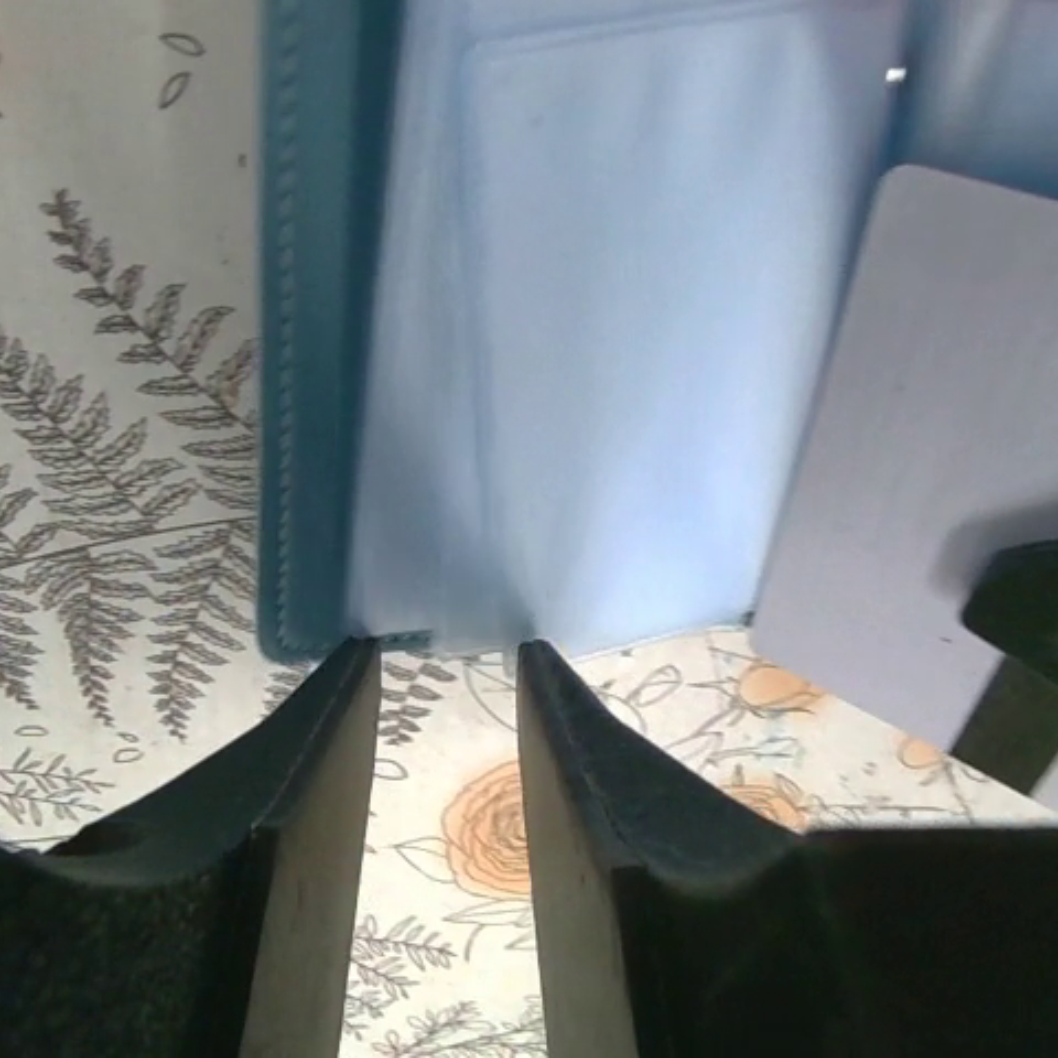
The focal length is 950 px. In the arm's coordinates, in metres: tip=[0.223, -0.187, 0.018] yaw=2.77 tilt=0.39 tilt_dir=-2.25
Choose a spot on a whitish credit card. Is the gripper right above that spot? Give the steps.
Whitish credit card: pixel (981, 439)
Spot straight below the gripper: (444, 628)
Error right in the image ~ 0.067 m
Error up in the image ~ 0.041 m
Image right, in the arm's axes = (cos(yaw), sin(yaw)) = (cos(2.77), sin(2.77)) = (-0.932, 0.363)
Image up, in the arm's axes = (-sin(yaw), cos(yaw)) = (-0.363, -0.932)
Move = error right * image right + error up * image up = 0.067 * (-0.932, 0.363) + 0.041 * (-0.363, -0.932) = (-0.077, -0.014) m
Target = tip + move = (0.223, -0.187) + (-0.077, -0.014) = (0.146, -0.201) m
Distance to move = sqrt((-0.077)**2 + (-0.014)**2) = 0.078 m
Lined up (within 0.02 m)? 0.078 >= 0.02, so no
